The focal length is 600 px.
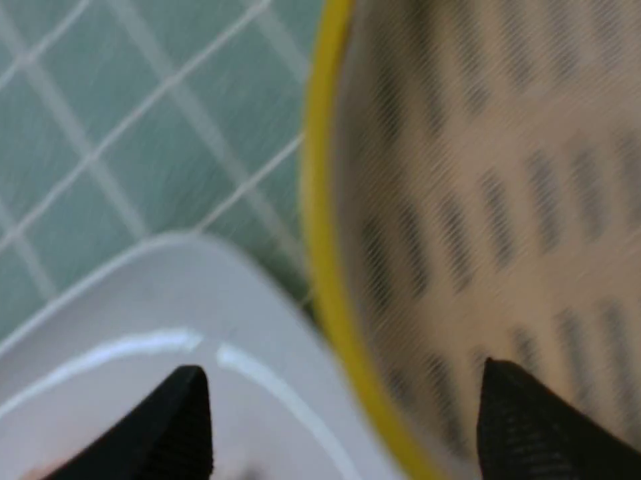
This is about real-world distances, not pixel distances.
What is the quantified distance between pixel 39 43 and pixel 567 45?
6.99 inches

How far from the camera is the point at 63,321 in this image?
20.5cm

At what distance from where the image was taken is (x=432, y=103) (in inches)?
7.90

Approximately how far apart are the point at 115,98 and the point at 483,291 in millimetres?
141

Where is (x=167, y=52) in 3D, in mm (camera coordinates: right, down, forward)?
(-52, -64, 208)

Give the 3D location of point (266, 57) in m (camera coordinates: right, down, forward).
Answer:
(-0.018, -0.062, 0.206)

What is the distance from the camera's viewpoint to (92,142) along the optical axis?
20.7cm

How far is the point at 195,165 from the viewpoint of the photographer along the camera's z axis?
20.7 cm

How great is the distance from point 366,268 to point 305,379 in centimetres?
4.3

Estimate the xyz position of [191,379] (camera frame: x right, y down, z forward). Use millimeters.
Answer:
(-20, 22, 95)

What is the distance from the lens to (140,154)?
207 millimetres

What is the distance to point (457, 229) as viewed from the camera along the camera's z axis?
0.20 meters

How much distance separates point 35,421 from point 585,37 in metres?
0.23

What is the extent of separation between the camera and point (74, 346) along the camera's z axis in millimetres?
207

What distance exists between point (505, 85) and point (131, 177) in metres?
0.13

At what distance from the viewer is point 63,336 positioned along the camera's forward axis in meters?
0.21

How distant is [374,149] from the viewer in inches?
7.81
